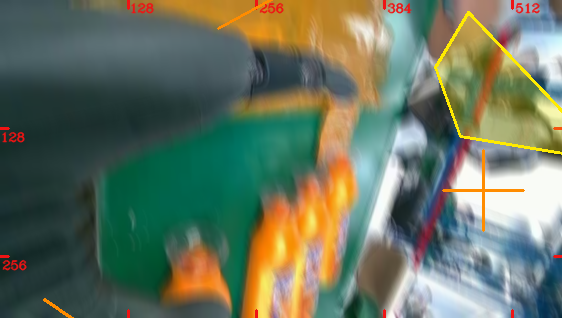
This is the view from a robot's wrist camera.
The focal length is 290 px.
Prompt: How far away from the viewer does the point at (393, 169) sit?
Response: 89.4 cm.

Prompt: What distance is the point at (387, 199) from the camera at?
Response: 92.6 cm.

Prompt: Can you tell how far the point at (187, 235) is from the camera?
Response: 29.9 cm.

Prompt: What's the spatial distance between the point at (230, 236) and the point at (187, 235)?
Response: 8.9 cm.

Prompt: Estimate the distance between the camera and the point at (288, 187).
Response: 42.1 cm.

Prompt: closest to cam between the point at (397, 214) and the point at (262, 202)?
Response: The point at (262, 202).

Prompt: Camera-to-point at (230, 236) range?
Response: 38.0 cm.

